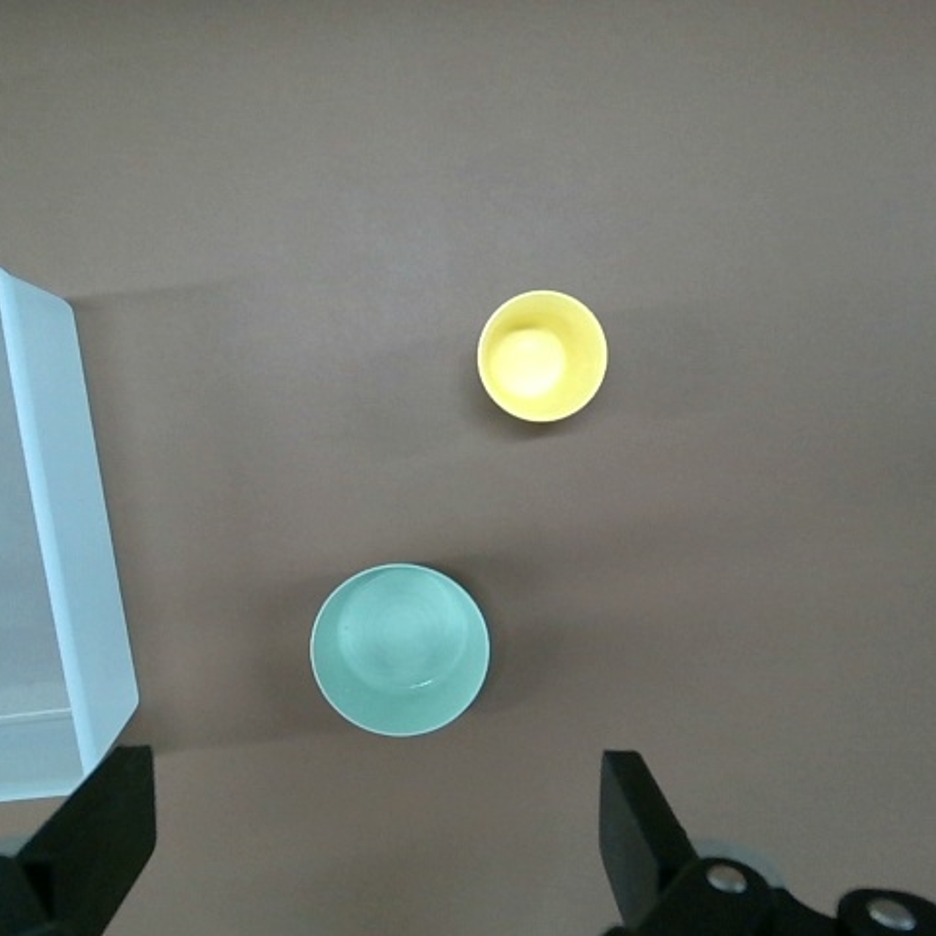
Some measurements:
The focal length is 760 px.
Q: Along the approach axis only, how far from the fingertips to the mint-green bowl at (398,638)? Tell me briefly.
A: Roughly 383 mm.
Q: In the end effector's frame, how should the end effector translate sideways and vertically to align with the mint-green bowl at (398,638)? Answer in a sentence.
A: Shift 13 mm to the left and 90 mm down.
